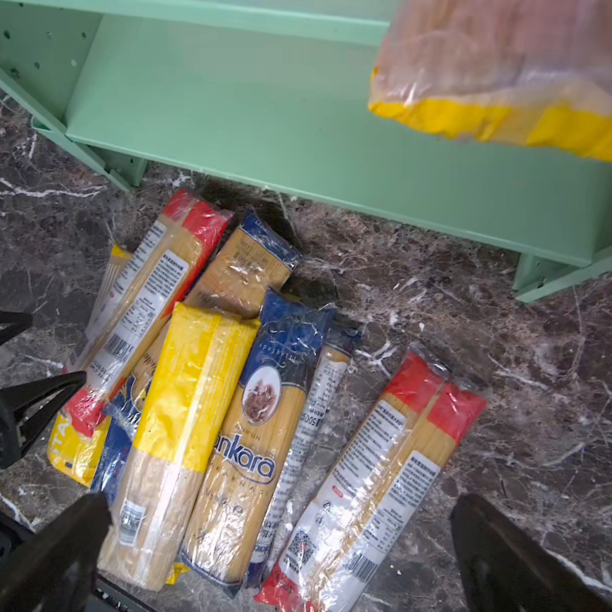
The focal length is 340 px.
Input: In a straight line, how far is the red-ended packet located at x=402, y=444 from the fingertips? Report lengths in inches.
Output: 10.7 inches
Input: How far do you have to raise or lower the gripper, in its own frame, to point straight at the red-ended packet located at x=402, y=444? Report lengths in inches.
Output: down by 6.4 inches
